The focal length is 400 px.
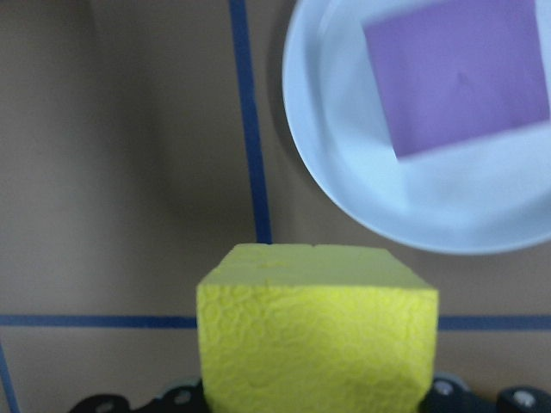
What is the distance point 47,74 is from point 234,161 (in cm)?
14.0

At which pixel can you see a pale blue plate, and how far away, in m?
(344, 206), 0.224 m

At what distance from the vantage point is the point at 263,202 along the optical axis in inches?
9.81

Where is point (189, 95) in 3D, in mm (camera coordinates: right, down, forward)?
(-55, -68, 245)

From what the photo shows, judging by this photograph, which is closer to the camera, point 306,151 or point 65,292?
point 306,151

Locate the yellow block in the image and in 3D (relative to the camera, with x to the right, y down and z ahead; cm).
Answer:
[317, 331], at (1.0, 3.3, 10.4)

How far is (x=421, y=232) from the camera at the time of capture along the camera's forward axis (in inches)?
8.78

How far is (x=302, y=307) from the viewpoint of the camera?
0.103 meters

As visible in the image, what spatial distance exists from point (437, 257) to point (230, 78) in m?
0.161

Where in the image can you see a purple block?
(457, 73)

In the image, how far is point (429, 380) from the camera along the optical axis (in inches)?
4.17

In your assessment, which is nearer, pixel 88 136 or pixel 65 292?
pixel 88 136

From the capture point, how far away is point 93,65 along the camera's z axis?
25.5 centimetres

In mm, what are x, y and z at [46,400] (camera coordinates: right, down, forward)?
(-192, 161, 327)

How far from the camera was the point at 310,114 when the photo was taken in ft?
0.742

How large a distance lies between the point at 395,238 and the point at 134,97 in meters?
0.183

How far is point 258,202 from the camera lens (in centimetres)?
25.0

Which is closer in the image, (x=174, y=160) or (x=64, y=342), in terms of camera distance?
(x=174, y=160)

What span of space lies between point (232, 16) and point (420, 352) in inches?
8.06

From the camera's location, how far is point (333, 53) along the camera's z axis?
220 mm
